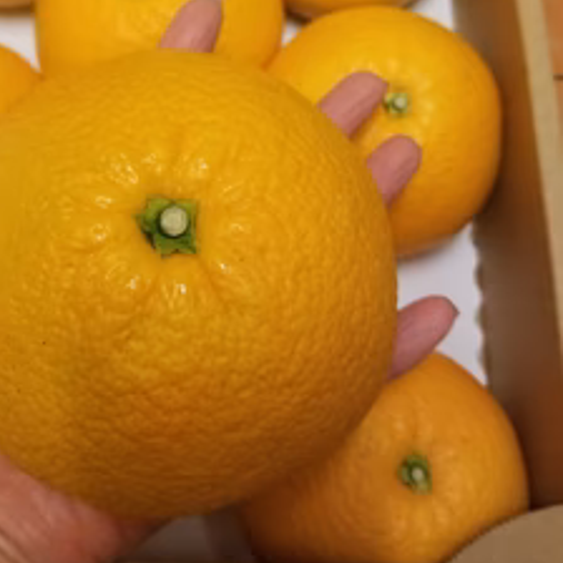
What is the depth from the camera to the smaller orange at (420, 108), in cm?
31.0
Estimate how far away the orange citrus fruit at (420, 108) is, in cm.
31.0
